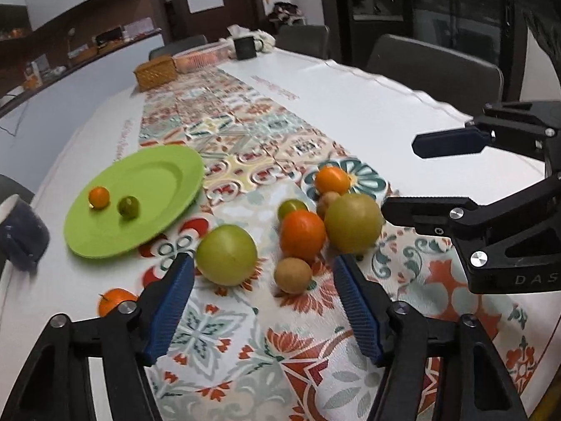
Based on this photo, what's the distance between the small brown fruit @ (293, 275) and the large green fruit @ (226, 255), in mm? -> Estimated: 51 mm.
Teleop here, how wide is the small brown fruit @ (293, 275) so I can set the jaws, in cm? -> I'd put it at 2.9 cm.
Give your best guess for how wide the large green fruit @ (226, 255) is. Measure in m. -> 0.047 m wide.
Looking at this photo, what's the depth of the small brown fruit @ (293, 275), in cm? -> Looks like 17.9 cm.
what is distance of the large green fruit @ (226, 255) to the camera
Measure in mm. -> Roughly 181 mm from the viewpoint.
